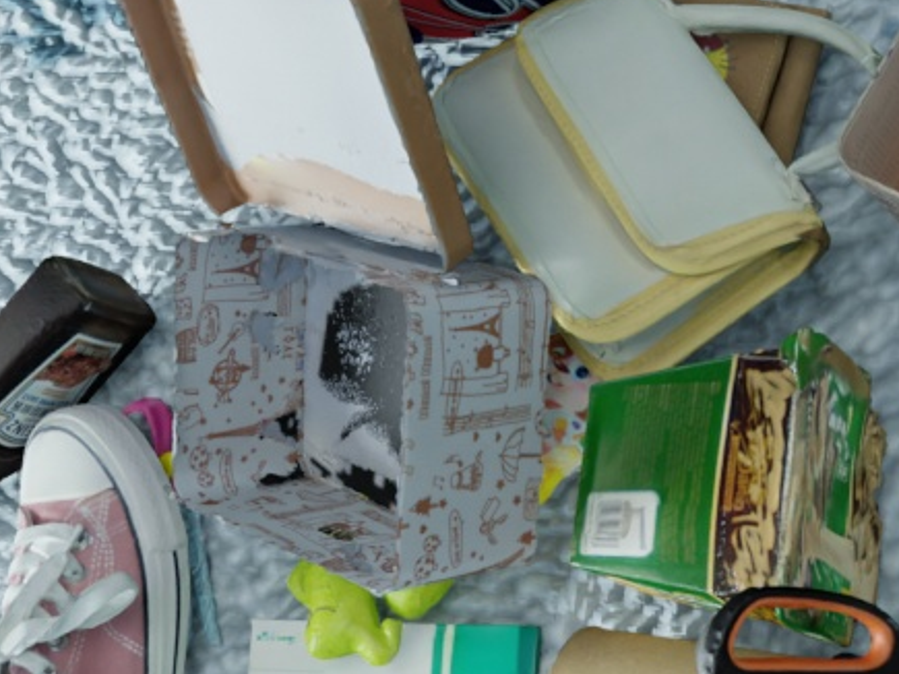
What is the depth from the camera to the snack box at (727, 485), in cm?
78.9
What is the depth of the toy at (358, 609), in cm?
88.1
